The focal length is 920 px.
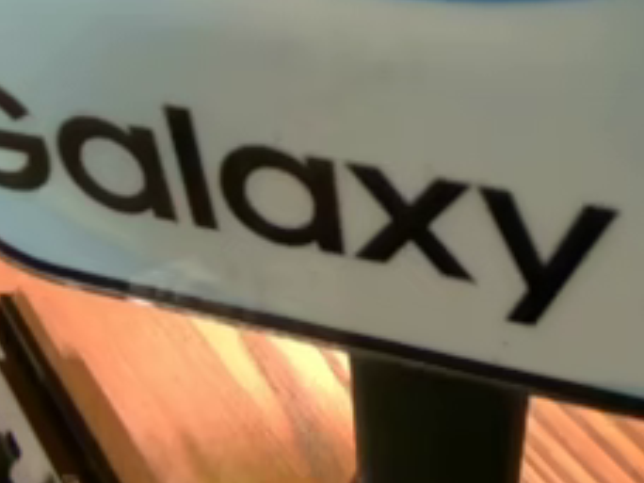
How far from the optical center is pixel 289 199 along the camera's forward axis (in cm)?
4.9

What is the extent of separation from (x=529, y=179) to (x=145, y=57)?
20 mm

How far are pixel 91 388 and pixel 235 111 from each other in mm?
393

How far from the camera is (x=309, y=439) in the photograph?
32.2cm

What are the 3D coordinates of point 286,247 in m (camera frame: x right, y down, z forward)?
(-0.002, 0.000, 0.052)

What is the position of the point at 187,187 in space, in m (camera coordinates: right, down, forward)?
(-0.007, -0.003, 0.052)

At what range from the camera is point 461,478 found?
74mm

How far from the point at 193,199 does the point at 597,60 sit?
0.02 meters

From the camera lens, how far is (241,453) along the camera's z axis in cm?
34.7

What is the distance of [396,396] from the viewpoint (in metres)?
0.07

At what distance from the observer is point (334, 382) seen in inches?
12.34

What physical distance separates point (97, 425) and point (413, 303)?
1.271 feet

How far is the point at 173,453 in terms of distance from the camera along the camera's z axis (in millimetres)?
377

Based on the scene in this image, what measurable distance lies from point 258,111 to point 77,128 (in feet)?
0.04

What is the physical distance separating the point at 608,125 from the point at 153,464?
1.207ft

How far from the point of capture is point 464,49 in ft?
0.13

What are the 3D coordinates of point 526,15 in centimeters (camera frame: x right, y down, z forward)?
(0.9, -1.0, 3.7)

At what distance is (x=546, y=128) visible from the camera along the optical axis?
0.132ft
